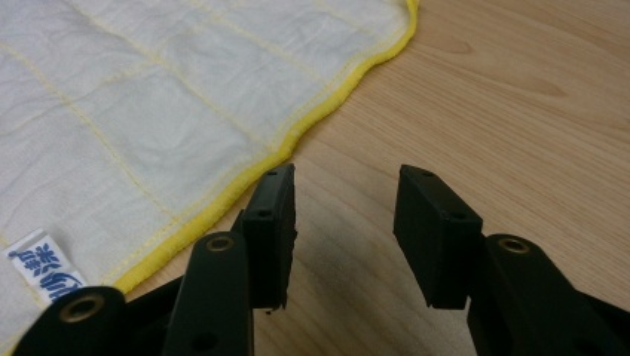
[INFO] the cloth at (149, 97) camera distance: 15.2 cm
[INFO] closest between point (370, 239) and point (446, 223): point (446, 223)
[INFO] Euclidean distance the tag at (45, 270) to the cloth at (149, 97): 8.3 cm
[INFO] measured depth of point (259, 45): 17.0 cm
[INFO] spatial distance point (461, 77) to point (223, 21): 13.3 cm
